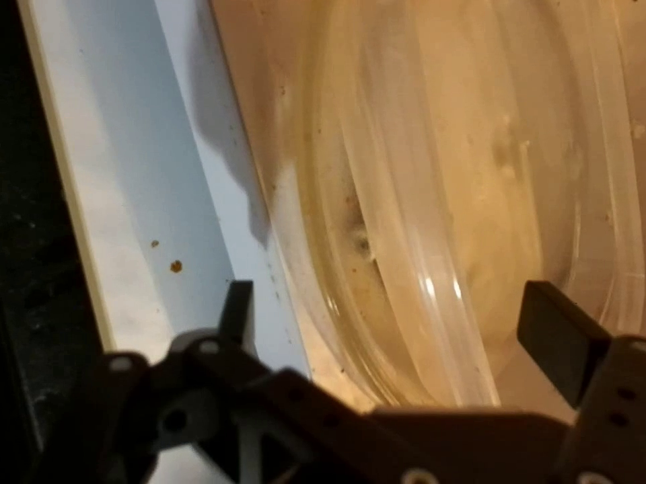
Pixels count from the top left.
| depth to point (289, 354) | 21.1 centimeters |
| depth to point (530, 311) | 15.7 centimeters |
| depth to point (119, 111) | 21.0 centimeters |
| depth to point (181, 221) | 23.1 centimeters |
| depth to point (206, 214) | 23.9 centimeters |
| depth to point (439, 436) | 9.1 centimeters |
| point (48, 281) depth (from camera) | 25.8 centimeters |
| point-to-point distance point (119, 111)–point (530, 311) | 17.9 centimeters |
